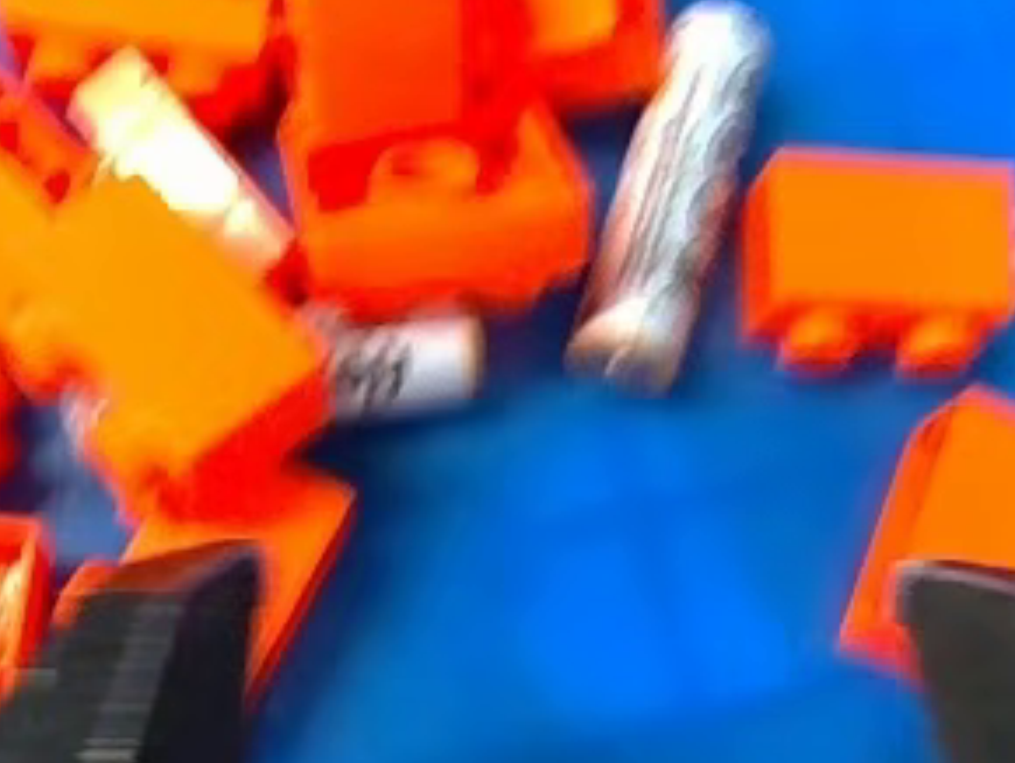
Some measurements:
Seen from the camera, does reaching the orange block located at (x=873, y=250) from its left put the hand between the slim silvery cylindrical battery located at (x=680, y=180) and the orange block located at (x=873, y=250)? Answer: yes
When swapping the slim silvery cylindrical battery located at (x=680, y=180) and the orange block located at (x=873, y=250), which object travels toward the left of the frame: the orange block located at (x=873, y=250) or the slim silvery cylindrical battery located at (x=680, y=180)? Answer: the orange block
